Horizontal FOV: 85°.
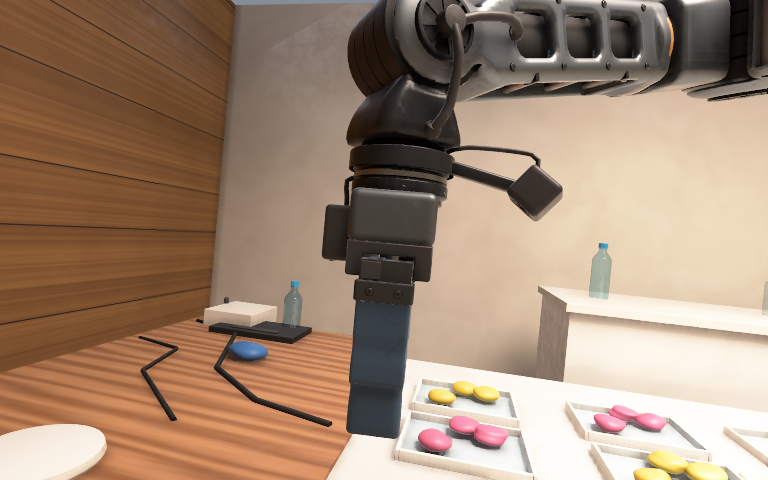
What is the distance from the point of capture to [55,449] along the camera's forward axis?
66.7cm

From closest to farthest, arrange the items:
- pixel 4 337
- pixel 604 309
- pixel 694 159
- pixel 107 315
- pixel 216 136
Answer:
pixel 604 309, pixel 4 337, pixel 107 315, pixel 694 159, pixel 216 136

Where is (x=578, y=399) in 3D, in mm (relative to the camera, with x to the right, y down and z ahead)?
(565, 464, 1213)

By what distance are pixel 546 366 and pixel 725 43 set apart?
1.58m

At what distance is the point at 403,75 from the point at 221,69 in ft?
9.03

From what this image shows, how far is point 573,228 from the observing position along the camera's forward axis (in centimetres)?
229.1

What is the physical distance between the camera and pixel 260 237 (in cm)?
265.2

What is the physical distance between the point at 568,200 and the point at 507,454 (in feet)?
5.79

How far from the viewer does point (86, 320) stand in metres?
1.83

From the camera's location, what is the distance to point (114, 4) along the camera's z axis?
1821 millimetres

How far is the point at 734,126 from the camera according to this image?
7.031ft

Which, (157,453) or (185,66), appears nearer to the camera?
(157,453)

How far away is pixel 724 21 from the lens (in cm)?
36.4

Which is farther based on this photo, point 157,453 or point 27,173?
point 27,173

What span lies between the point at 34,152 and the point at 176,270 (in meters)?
0.97

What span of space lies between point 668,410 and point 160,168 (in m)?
2.37

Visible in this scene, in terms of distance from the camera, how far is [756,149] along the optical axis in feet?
6.97

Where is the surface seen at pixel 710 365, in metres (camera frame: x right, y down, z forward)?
(1.069, 0.411, 1.367)

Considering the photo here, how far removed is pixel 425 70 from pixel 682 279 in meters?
2.50

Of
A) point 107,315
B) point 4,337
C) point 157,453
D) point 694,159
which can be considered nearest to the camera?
point 157,453

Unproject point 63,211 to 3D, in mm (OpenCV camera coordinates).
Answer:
(-1291, -115, 1681)

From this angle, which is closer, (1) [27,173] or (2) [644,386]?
(2) [644,386]

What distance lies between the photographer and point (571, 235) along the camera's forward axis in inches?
90.29
